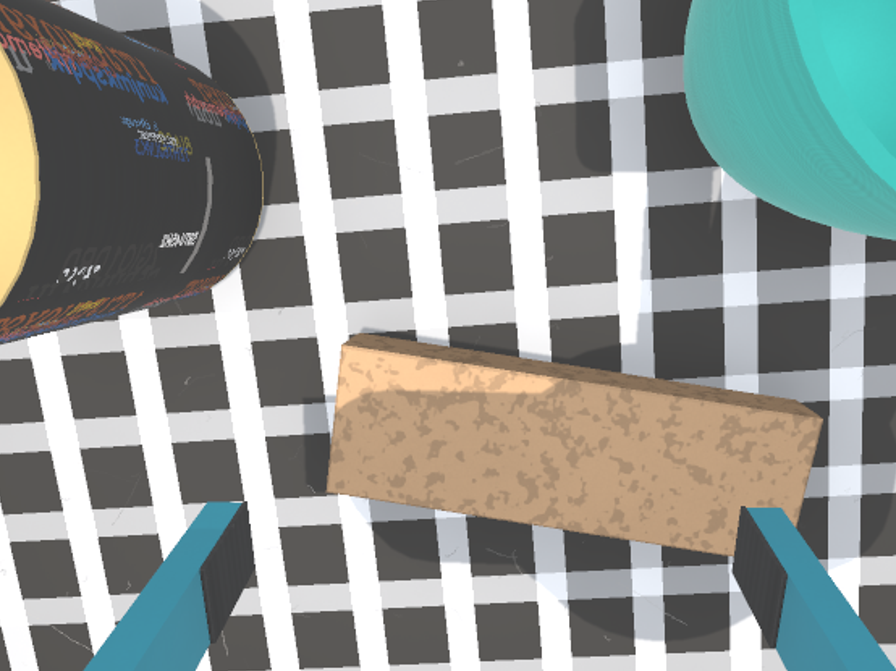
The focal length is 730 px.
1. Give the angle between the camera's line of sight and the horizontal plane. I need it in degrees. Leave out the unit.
79
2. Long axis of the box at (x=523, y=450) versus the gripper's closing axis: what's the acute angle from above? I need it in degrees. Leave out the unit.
8
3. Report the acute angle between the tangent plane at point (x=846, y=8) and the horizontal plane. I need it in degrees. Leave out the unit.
0
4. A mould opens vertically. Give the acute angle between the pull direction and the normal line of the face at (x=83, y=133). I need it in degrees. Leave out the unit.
90
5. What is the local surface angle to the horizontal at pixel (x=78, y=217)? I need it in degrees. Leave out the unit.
90
